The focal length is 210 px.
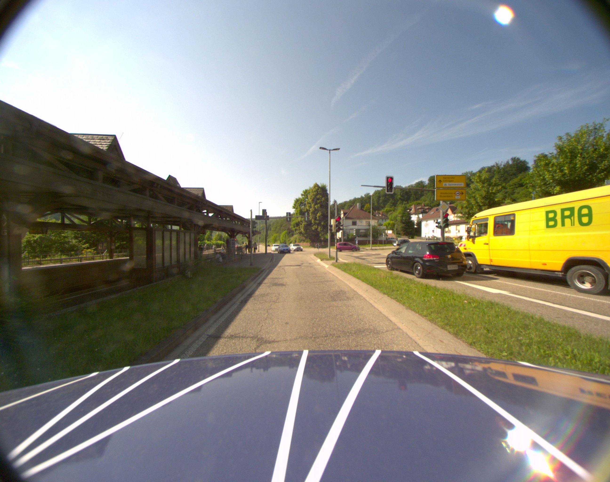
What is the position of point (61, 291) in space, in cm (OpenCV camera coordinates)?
(-1252, 247, 1097)

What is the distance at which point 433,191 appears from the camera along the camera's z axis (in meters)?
16.3

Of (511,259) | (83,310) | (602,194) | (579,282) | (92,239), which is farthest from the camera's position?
(92,239)

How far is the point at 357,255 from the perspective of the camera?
25192 millimetres

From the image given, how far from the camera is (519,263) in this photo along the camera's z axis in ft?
23.4

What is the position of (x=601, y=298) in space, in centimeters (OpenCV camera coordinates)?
(719, 135, 522)

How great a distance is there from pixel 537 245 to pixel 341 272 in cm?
671

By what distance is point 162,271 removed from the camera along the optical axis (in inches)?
357

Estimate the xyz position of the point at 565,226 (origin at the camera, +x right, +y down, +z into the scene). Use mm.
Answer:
(7168, -477, 5926)

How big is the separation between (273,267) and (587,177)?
20.2 meters

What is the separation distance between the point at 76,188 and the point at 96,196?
0.48 metres

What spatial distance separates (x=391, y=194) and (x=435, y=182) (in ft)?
11.0

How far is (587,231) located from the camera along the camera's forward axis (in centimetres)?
551

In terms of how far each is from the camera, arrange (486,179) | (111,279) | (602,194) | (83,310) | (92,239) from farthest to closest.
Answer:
(92,239) → (486,179) → (111,279) → (83,310) → (602,194)

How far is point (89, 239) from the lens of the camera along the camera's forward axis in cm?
2826

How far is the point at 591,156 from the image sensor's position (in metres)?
12.6

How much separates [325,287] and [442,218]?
6660cm

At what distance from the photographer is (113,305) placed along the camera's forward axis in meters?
5.85

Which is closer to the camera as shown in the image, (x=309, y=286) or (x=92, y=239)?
(x=309, y=286)

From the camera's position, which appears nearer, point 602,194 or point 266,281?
point 602,194

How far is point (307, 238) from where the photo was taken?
75055 millimetres

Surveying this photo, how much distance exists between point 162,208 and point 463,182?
1927cm

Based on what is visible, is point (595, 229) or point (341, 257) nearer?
point (595, 229)
